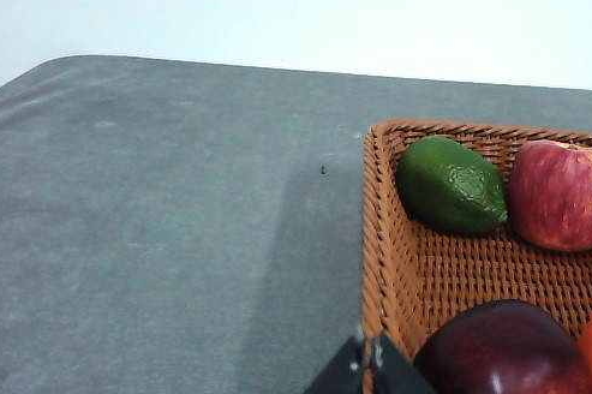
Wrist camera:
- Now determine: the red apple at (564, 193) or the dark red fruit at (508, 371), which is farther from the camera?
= red apple
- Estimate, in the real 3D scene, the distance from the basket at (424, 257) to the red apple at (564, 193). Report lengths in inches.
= 3.7
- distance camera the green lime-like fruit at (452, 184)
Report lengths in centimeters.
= 34.9
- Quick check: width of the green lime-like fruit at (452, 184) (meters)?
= 0.058
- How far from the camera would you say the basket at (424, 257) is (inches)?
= 13.8
